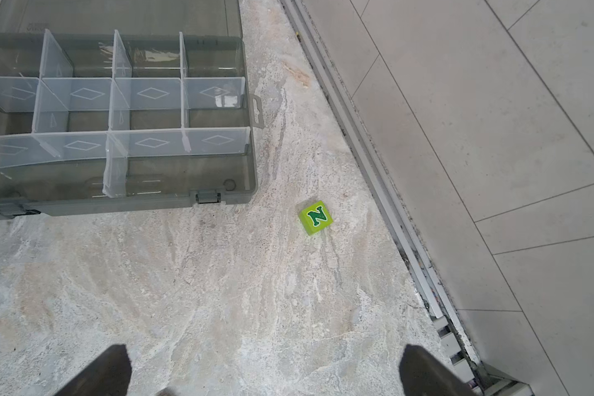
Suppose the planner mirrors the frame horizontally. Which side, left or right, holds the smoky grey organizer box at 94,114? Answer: Right.
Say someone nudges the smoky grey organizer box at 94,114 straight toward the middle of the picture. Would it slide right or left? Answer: Right.
